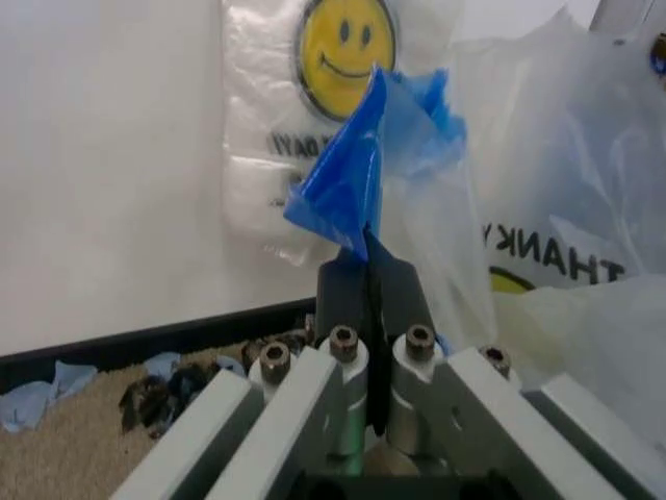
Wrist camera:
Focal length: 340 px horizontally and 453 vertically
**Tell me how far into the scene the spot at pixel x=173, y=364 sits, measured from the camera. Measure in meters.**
I'd estimate 0.53 m.

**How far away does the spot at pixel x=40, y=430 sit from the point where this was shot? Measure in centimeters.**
The depth is 45 cm.

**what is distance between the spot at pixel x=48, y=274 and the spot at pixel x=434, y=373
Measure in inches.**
Close to 20 in.

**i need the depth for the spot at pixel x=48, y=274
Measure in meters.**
I'd say 0.42 m.

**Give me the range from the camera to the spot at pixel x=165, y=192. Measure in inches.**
I'd estimate 17 in.

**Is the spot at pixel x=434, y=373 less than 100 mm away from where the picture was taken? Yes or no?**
yes

